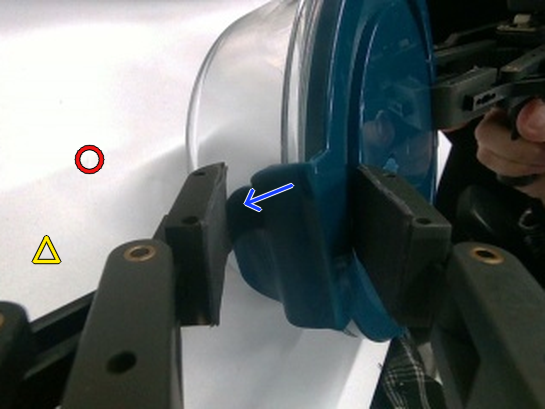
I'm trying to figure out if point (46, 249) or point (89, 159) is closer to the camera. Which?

point (46, 249)

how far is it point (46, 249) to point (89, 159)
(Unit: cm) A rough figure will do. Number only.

4

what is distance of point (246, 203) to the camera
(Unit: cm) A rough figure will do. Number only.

11

